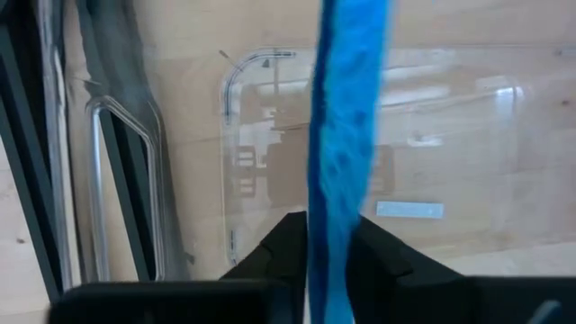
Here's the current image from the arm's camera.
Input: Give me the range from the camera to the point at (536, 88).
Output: 156 mm.
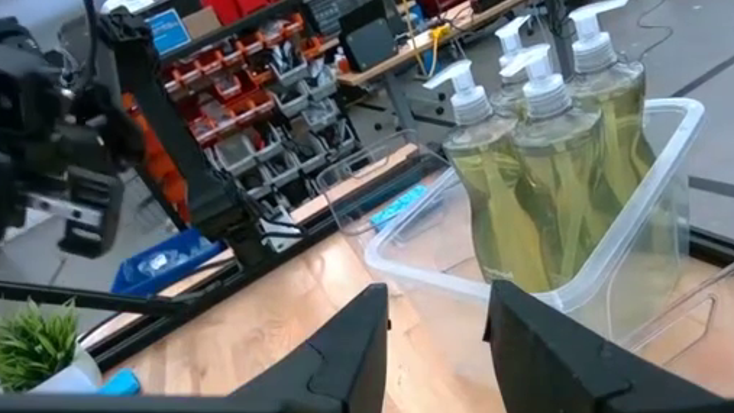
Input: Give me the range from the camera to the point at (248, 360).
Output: 587 mm.
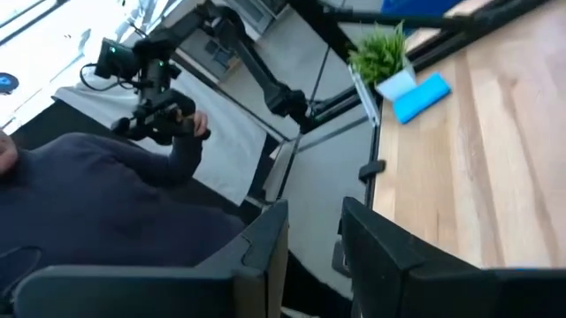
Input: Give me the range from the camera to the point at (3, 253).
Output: 378 mm.
